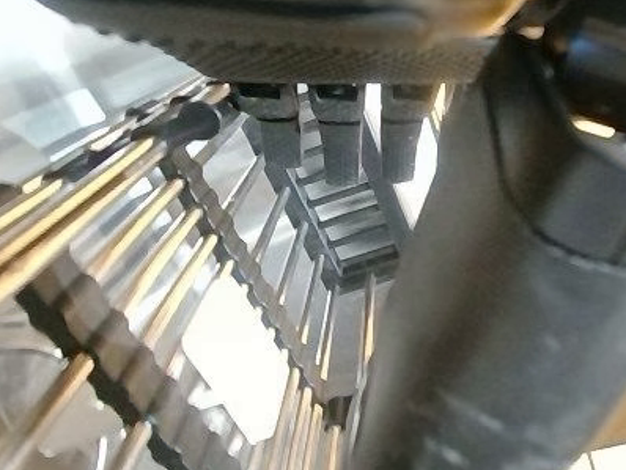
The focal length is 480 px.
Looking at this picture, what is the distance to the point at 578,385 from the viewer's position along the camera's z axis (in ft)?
0.162

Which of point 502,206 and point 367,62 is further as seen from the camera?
point 367,62

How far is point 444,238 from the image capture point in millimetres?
54

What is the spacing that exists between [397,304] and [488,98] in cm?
3.1

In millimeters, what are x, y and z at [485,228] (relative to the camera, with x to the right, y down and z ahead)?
(18, -1, 48)

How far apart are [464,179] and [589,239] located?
0.048ft

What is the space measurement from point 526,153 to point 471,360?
0.025 m

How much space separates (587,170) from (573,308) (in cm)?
1.5

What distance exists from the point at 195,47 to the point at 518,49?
0.158 ft

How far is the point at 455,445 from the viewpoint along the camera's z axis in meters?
0.061

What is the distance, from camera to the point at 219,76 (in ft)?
0.297

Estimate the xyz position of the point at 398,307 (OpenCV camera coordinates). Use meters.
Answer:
(0.012, 0.010, 0.066)

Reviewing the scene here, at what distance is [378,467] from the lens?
0.245 feet

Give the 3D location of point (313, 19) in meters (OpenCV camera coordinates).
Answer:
(0.000, -0.024, 0.053)

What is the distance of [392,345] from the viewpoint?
0.221 ft

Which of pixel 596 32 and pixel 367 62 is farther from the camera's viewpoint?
pixel 367 62

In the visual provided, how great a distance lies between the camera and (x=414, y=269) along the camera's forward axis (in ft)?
0.203

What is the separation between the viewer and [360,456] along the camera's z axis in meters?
0.080

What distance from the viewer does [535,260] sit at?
0.044 m
